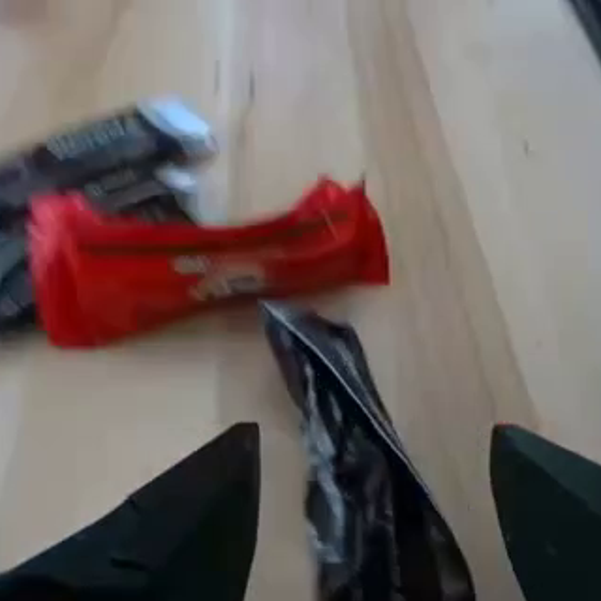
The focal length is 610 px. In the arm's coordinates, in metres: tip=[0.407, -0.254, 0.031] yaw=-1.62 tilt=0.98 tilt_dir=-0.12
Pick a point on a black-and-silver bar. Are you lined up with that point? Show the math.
Black-and-silver bar: at (76, 147)
Spot straight below the gripper: (368, 478)
Error right in the picture ≈ -0.082 m
Error up in the picture ≈ 0.104 m
Picture right, in the arm's axes = (cos(yaw), sin(yaw)) = (cos(-1.62), sin(-1.62)) = (-0.049, -0.999)
Picture up, in the arm's axes = (-sin(yaw), cos(yaw)) = (0.999, -0.049)
Move = error right × picture right + error up × picture up = -0.082 × (-0.049, -0.999) + 0.104 × (0.999, -0.049) = (0.108, 0.077) m
Goal = tip + move = (0.407, -0.254) + (0.108, 0.077) = (0.515, -0.177) m
Distance to move = √(0.108² + 0.077²) = 0.133 m
Lined up (within 0.02 m)? 0.133 ≥ 0.02, so no
